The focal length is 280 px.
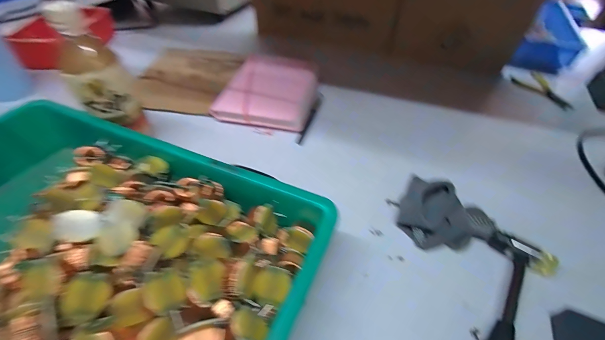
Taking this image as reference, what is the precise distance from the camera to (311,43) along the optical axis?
0.684 meters

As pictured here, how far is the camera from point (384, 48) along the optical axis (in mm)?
673

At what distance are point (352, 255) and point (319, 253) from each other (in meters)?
0.090

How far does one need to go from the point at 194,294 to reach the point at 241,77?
40.0 centimetres

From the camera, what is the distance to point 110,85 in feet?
1.130

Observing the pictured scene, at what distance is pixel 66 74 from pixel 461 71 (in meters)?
0.709

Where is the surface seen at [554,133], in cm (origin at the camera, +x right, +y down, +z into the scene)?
(44.6, -6.5, 48.8)

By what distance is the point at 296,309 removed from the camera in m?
0.203

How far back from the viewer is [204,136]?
461 millimetres

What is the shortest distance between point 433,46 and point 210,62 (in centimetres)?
51.6

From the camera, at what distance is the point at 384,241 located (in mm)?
319

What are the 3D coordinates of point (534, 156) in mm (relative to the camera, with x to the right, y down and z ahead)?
(406, -24, 482)

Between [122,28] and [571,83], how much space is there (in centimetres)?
108.9

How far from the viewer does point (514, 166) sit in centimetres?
49.3

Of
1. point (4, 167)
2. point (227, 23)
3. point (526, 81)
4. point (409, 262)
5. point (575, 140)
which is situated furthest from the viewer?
point (227, 23)

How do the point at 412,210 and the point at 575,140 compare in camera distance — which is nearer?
the point at 412,210

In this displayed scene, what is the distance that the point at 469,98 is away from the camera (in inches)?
24.00

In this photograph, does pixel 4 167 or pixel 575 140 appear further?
pixel 575 140

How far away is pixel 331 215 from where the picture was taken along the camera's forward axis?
253 mm

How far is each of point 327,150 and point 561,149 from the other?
1.300 feet

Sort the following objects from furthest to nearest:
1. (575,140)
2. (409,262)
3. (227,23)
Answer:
(227,23) → (575,140) → (409,262)

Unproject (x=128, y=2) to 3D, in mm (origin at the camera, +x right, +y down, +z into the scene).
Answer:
(-509, -490, 807)

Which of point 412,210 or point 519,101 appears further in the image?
point 519,101
